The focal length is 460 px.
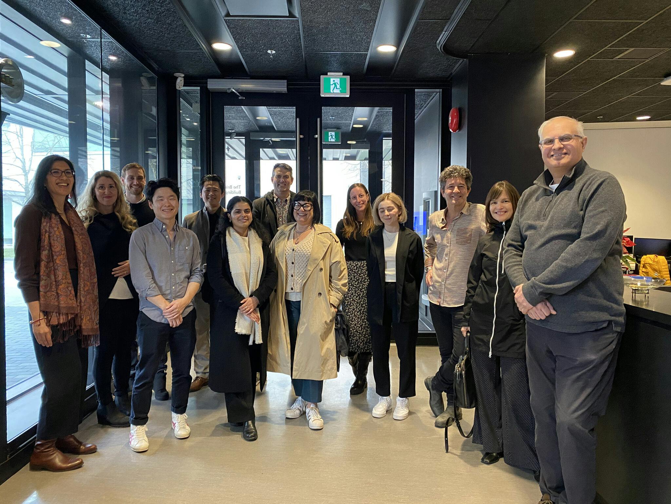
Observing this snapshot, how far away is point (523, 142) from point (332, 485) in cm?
350

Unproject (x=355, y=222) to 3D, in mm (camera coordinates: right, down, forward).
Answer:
(162, -243, 3738)

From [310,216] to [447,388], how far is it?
1545mm

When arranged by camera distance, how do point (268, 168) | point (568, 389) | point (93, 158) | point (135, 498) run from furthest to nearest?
point (268, 168) > point (93, 158) > point (135, 498) > point (568, 389)

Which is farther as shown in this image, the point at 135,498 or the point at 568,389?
the point at 135,498

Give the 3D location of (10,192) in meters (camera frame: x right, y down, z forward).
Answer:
(-1.87, -0.34, 2.63)

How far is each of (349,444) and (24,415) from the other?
2.02m

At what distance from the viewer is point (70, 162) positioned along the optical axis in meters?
2.63

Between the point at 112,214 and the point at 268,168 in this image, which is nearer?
the point at 112,214

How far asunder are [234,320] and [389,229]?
1274 mm

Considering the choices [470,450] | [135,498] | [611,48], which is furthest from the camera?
[611,48]

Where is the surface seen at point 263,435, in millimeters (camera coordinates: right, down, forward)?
(-473, 1214, 3020)

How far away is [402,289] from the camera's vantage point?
10.4 feet

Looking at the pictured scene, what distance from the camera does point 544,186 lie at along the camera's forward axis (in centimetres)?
209

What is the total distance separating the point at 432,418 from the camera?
3316 millimetres

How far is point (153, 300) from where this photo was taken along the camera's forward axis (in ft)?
9.09

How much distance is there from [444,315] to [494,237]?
0.79 meters

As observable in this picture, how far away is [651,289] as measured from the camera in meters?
2.34

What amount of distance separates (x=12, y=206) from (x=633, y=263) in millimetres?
3821

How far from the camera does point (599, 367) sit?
1869mm

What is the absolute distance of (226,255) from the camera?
3008 mm

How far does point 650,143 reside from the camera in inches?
299

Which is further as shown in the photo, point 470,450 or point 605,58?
point 605,58
